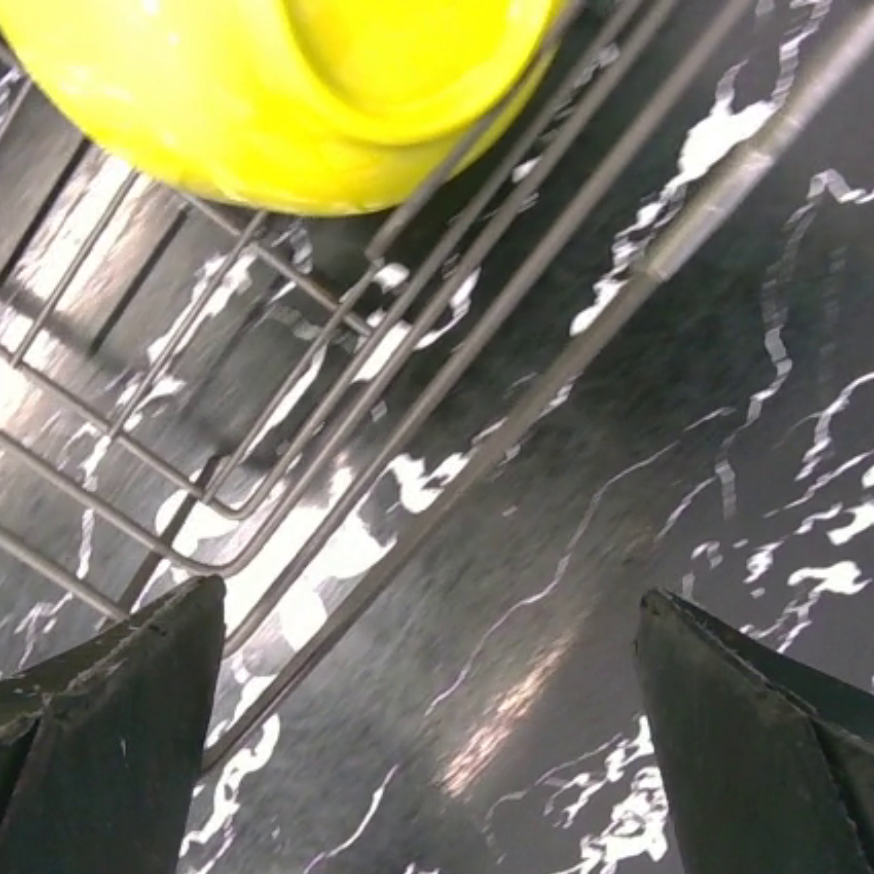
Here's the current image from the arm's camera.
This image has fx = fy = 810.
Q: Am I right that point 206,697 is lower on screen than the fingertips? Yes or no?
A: Yes.
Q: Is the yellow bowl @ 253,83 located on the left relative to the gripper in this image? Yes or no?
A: Yes.
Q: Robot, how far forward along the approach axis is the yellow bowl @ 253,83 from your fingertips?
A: 4.6 centimetres.
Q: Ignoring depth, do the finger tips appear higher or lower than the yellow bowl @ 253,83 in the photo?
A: Lower.
